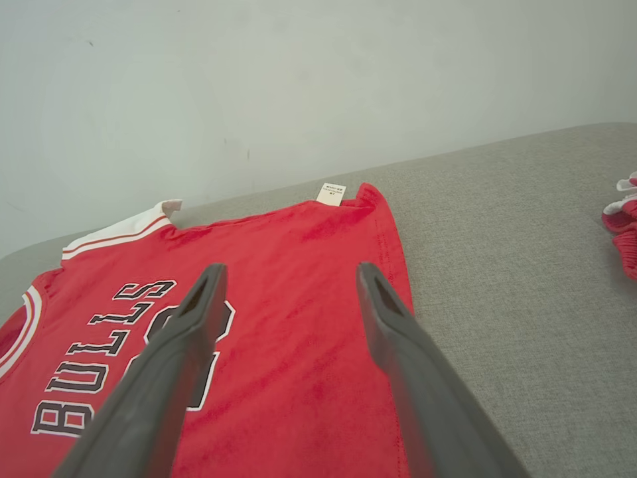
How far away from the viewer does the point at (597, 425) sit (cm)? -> ~16.4 centimeters
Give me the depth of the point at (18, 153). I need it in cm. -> ~59.8 centimeters
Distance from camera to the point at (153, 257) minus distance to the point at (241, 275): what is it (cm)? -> ~5.3 centimeters
